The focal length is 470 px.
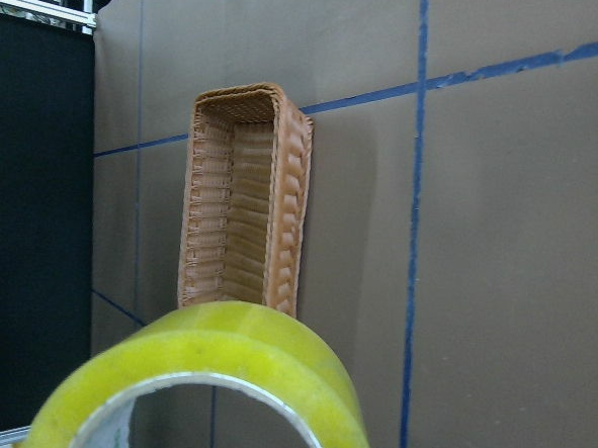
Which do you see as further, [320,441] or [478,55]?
[478,55]

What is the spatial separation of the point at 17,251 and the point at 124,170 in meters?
0.441

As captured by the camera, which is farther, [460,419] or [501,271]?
[460,419]

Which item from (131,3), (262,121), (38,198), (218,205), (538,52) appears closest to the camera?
(538,52)

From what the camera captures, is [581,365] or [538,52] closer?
[581,365]

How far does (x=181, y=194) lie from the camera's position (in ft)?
2.911

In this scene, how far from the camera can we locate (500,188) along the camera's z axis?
0.374m

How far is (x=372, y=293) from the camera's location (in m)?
0.486

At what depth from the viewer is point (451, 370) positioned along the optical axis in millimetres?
409

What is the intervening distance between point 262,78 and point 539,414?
1.718 ft

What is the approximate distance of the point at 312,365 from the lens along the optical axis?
0.409 ft

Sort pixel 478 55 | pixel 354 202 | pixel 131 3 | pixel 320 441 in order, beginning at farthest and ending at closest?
pixel 131 3 > pixel 354 202 > pixel 478 55 > pixel 320 441

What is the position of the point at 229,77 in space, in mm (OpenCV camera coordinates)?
(-110, -231, 740)

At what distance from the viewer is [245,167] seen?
26.79 inches

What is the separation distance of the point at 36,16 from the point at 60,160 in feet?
1.294

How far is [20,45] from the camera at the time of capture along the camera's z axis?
128.8cm

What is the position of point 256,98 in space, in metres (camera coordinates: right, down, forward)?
(-0.051, -0.150, 0.562)

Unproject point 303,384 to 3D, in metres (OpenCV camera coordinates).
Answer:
(0.001, 0.041, 0.120)

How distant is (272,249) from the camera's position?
523 millimetres

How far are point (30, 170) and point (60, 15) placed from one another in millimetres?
438

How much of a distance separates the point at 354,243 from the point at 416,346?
0.128 m

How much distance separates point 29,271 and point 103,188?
1.054ft

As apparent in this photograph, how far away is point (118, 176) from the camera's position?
1208mm
